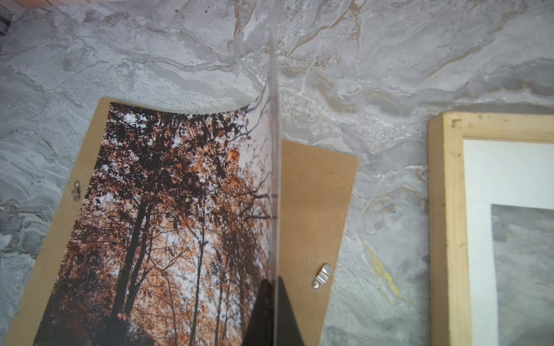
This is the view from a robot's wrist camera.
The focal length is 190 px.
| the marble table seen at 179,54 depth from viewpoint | 0.233 m. |
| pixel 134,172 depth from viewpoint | 0.214 m. |
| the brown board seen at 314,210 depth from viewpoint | 0.179 m. |
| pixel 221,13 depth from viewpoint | 0.235 m. |
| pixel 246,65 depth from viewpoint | 0.218 m. |
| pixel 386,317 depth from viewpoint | 0.160 m. |
